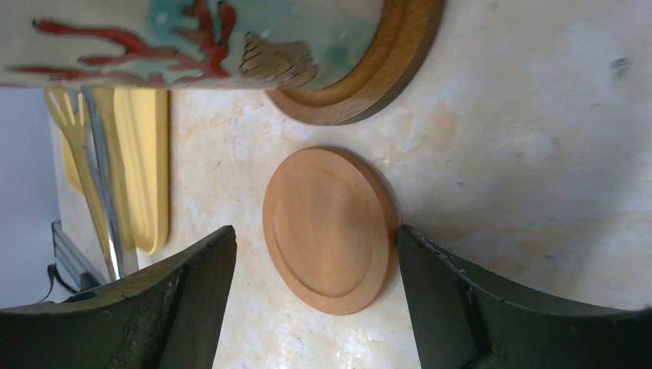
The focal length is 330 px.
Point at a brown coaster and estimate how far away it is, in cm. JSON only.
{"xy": [329, 215], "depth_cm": 17.0}
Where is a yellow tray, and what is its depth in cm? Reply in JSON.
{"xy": [141, 104], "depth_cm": 30.8}
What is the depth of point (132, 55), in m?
0.081
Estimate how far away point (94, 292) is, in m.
0.079
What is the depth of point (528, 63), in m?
0.112
